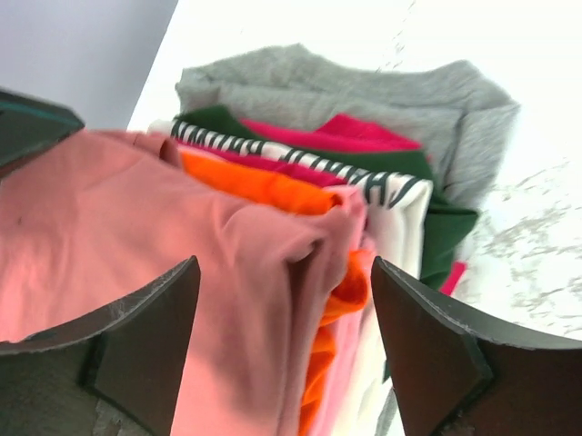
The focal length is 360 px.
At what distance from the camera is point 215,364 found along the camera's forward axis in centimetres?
14.9

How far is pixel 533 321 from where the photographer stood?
0.219m

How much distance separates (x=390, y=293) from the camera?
12.3 cm

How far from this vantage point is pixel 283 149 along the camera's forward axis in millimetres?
253

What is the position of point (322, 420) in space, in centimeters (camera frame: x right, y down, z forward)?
(2.0, 12.2, 21.4)

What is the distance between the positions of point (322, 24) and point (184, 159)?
17.1 centimetres

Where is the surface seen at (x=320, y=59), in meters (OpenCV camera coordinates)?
(0.026, -0.132, 0.292)

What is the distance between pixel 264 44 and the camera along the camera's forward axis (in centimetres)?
32.8

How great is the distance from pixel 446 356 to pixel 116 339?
0.244 ft

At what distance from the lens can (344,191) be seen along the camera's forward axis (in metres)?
0.183

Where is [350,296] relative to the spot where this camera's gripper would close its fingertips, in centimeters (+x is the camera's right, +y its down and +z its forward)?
(3.1, 1.6, 2.1)

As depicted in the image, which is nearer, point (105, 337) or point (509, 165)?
point (105, 337)

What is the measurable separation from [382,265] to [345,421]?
142mm

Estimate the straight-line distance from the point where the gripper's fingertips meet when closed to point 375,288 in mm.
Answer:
38

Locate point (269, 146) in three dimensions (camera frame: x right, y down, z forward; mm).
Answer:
(-14, -52, 258)

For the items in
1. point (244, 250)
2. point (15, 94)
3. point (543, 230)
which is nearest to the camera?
point (244, 250)

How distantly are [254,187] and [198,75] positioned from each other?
7.81 inches

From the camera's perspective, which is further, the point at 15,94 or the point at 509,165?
the point at 509,165

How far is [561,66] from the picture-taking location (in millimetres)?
217

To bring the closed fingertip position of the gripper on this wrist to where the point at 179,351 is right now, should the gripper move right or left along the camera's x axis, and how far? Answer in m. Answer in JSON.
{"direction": "left", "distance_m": 0.036}

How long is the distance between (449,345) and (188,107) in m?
0.315

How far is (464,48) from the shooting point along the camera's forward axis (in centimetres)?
24.4

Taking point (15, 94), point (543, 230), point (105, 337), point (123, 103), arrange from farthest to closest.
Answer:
point (123, 103) > point (543, 230) > point (15, 94) > point (105, 337)

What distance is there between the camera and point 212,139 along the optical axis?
0.283m

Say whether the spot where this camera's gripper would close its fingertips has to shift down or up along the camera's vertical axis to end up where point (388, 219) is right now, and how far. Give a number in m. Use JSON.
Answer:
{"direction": "up", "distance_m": 0.020}

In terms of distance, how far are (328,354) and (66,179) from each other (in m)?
0.195

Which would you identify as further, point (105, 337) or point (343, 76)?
point (343, 76)
